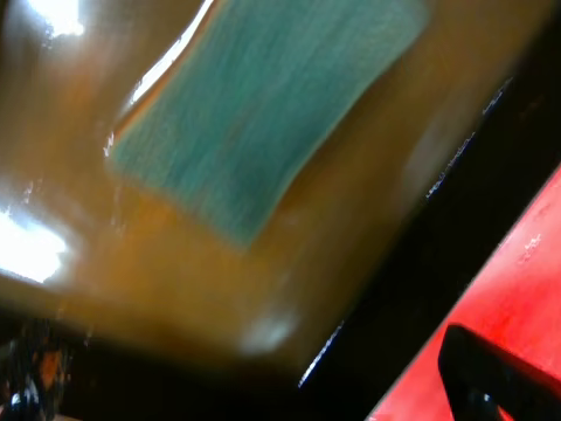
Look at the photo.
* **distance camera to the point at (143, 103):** 0.131 meters
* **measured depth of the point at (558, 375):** 0.224 meters
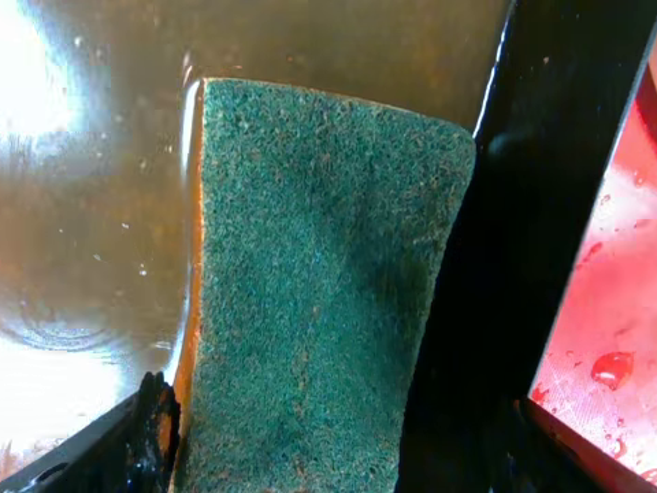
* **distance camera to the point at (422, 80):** 0.111 meters
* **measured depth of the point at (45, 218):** 0.101 meters
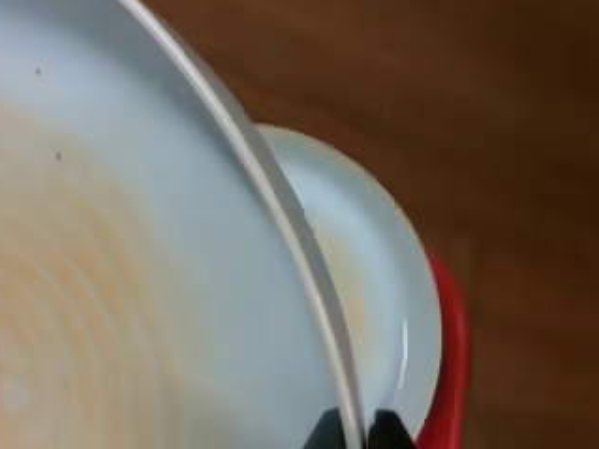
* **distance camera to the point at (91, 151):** 0.119 meters
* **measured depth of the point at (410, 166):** 0.373 meters
